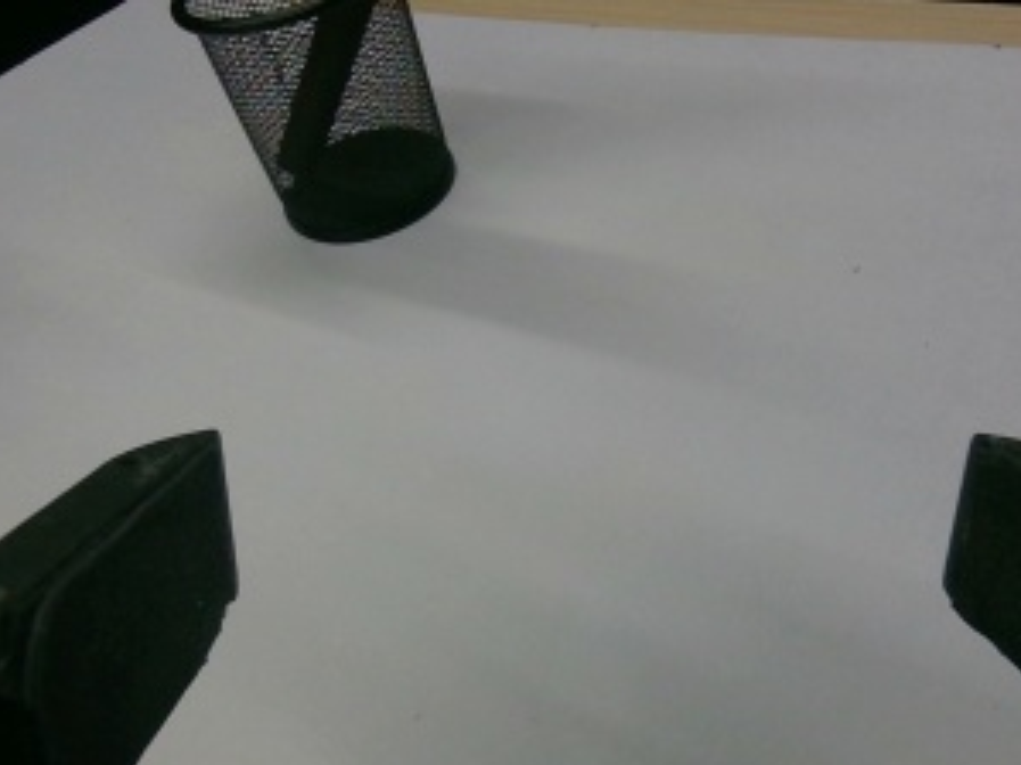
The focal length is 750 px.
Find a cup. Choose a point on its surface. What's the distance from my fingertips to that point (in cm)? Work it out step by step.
Where the fingertips would meet: pixel (579, 452), depth ~ 11.2 cm
Cup: pixel (329, 104), depth ~ 28.0 cm
Forward = object depth - fingertip depth = 28.0 - 11.2 = 16.8 cm
Right of the fingertips ~ -8.1 cm
Down from the fingertips ~ -12.2 cm
Straight-line distance = sqrt(forward**2 + right**2 + down**2) = sqrt(16.8**2 + (-8.1)**2 + (-12.2)**2) = 22.3 cm
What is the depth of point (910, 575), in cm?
19.2
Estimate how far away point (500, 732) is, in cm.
18.6
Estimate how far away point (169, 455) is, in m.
0.080
